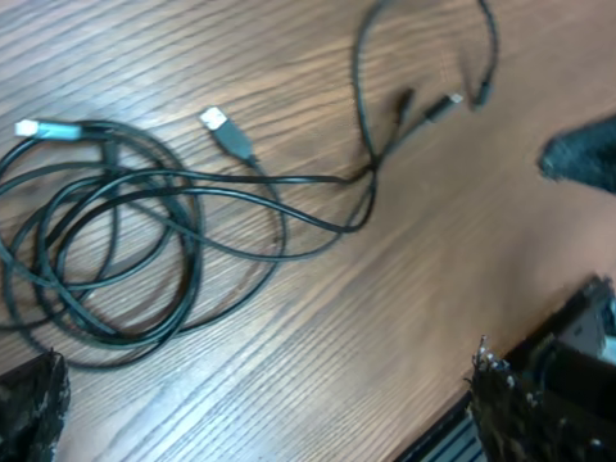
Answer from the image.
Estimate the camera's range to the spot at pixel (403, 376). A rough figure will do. 40 cm
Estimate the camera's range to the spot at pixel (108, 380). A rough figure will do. 26 cm
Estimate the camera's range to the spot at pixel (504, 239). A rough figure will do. 45 cm
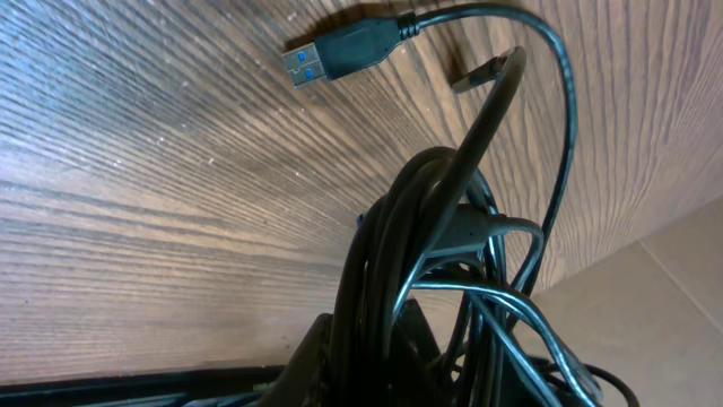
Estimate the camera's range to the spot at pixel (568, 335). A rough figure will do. 75 cm
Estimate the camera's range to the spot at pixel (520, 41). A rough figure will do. 17 cm
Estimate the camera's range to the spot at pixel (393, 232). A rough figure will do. 8 cm
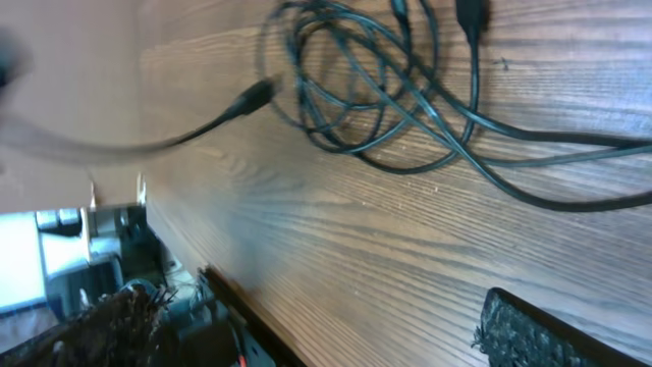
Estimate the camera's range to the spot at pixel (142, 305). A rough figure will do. 9 cm
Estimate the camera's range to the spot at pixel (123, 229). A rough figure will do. 358 cm
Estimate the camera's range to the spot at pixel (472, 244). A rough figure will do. 21 cm
